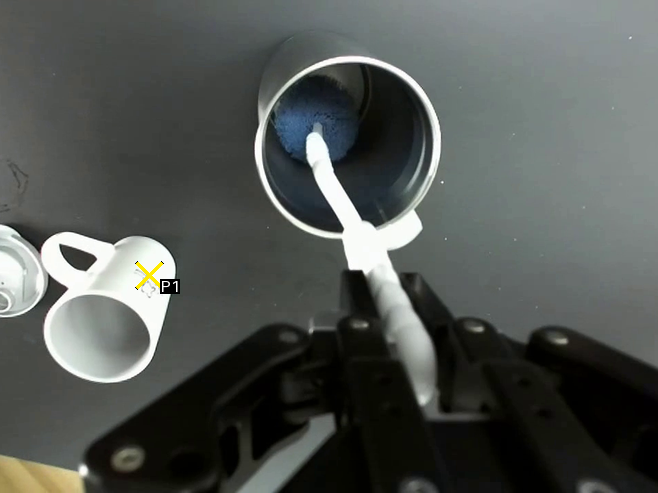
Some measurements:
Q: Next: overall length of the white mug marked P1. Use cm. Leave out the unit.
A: 12.6
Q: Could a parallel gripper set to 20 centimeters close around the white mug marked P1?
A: Yes.
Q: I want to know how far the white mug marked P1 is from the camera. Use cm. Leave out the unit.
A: 42.9
